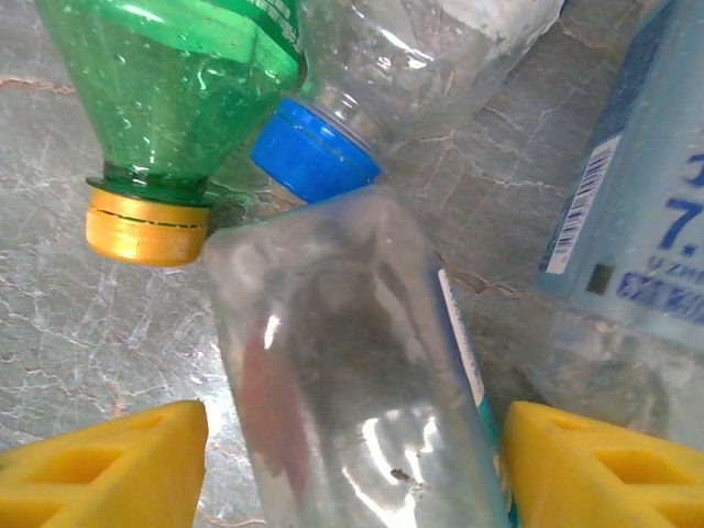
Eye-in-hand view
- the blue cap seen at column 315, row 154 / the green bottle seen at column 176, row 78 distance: 3.4 centimetres.
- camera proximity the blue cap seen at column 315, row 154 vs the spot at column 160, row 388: The blue cap seen at column 315, row 154.
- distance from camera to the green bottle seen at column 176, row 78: 9.4 centimetres.
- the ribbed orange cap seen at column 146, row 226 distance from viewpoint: 11.0 centimetres.
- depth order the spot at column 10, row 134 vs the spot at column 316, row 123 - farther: The spot at column 10, row 134.
